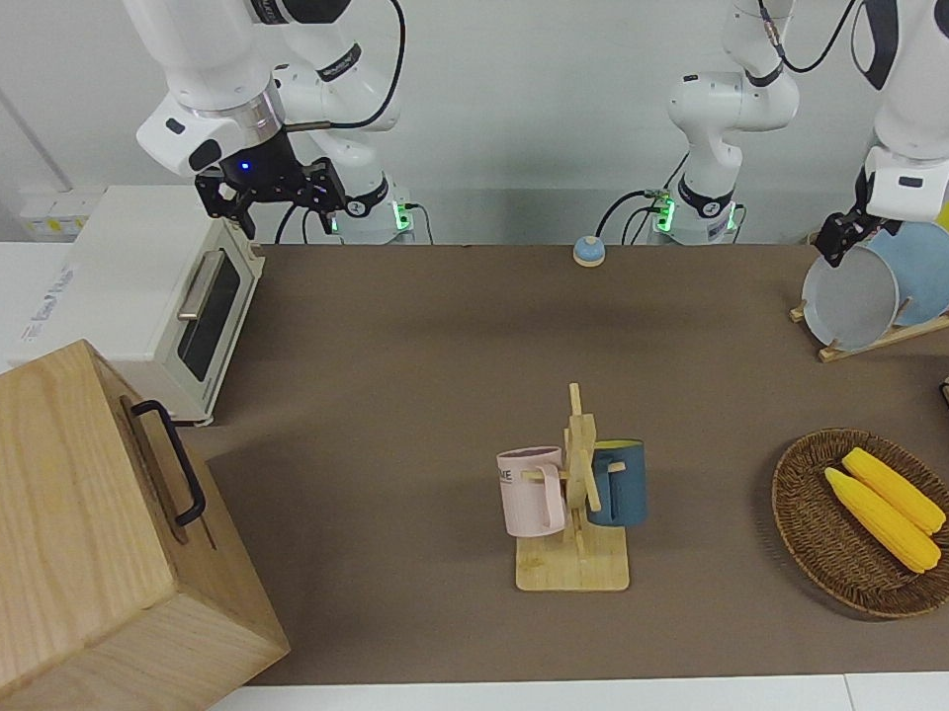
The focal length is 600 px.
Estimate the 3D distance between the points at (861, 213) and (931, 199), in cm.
11.1
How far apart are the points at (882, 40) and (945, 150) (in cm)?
12.1
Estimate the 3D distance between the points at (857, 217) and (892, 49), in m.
0.200
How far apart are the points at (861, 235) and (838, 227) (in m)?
0.045
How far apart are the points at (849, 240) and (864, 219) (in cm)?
3.9
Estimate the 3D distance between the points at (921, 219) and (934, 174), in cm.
4.5
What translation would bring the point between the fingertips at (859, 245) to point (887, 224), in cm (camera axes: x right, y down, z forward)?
3.4, -2.6, -0.6
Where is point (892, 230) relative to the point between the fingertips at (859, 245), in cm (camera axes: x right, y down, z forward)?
3.9, -1.8, -0.8
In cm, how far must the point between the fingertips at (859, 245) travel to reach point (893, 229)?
4.4
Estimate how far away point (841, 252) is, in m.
0.760
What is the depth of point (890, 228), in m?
0.801
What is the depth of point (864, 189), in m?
0.686
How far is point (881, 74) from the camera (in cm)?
58.8
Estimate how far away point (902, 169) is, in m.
0.611
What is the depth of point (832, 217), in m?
0.719
